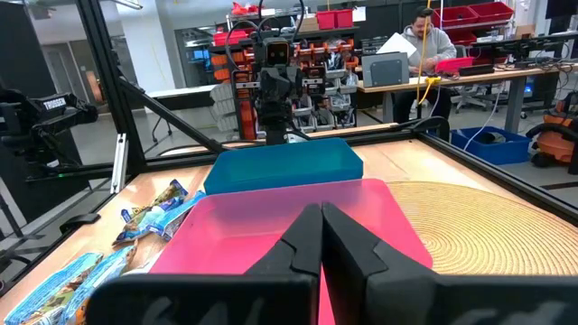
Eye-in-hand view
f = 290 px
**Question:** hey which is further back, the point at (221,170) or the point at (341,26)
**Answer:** The point at (341,26).

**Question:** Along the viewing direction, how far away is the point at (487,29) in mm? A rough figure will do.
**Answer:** About 3474 mm.

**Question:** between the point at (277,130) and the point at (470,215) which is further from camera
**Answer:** The point at (277,130).

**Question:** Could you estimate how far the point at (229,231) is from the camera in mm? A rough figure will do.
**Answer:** About 423 mm.

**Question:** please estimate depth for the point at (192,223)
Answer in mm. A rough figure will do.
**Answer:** About 372 mm.

